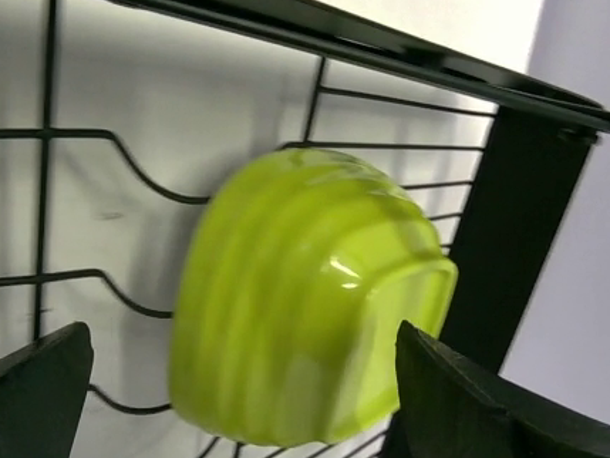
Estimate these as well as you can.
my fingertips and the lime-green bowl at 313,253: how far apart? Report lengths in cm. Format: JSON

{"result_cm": 3.0}

